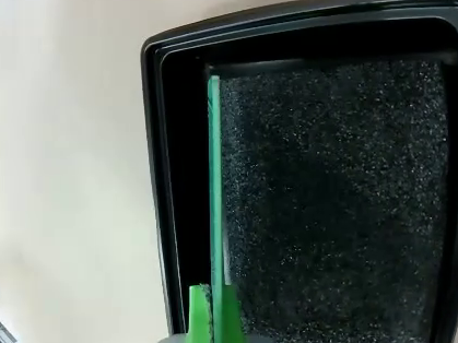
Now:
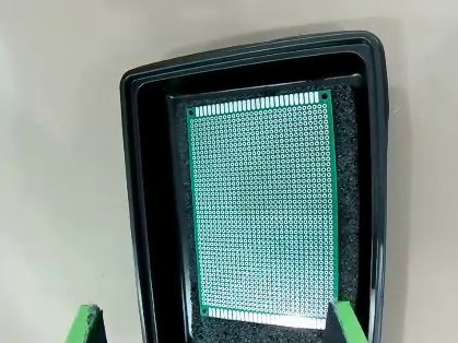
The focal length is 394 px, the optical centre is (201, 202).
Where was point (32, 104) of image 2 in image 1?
[77, 69]
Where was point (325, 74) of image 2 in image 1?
[404, 47]
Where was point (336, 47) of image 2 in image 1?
[418, 9]
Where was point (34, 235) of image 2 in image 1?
[84, 208]
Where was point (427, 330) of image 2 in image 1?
out of view
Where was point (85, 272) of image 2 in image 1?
[132, 255]
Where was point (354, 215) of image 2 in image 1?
[431, 247]
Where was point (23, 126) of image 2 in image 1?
[70, 92]
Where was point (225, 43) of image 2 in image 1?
out of view
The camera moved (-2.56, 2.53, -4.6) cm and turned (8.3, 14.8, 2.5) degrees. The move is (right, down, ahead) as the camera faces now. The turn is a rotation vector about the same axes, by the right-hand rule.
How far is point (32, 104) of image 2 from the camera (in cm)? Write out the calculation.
In image 1: (77, 69)
Lens distortion: too large to triangulate
Estimated depth ≈ 29.9 cm
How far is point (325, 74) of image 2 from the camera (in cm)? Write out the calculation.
In image 1: (404, 47)
Lens distortion: too large to triangulate
Estimated depth ≈ 17.8 cm
